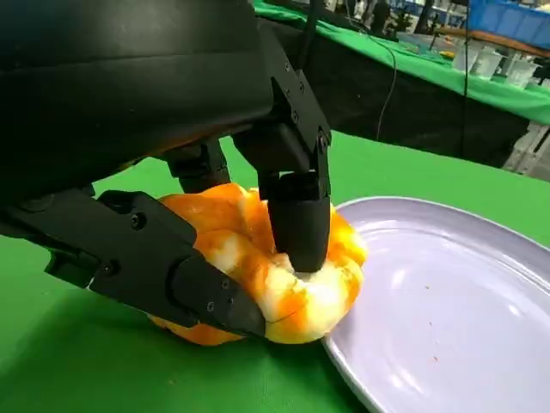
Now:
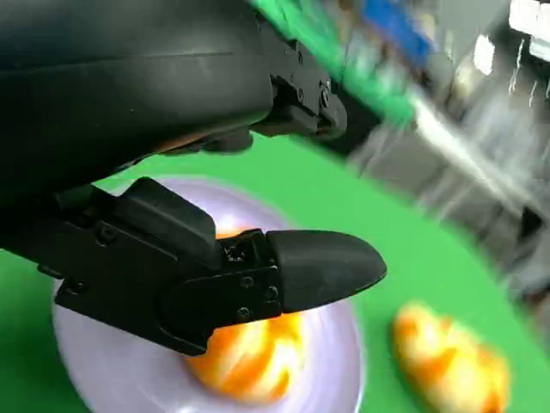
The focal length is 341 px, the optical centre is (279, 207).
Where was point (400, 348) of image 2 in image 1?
out of view
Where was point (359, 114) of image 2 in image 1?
[494, 120]
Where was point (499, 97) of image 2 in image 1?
out of view
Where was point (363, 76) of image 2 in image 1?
[487, 80]
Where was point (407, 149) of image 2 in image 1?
out of view
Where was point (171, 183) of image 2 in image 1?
[357, 205]
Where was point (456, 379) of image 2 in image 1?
out of view
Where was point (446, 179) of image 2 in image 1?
out of view
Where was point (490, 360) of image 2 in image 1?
out of view
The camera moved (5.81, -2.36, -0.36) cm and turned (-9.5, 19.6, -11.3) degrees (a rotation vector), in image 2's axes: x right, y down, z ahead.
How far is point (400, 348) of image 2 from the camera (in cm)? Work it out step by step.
Same point in image 1: out of view, so can't triangulate
Depth by eye ≈ 28.0 cm
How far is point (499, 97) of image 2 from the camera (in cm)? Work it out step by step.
Same point in image 1: out of view, so can't triangulate
Depth by eye ≈ 455.2 cm
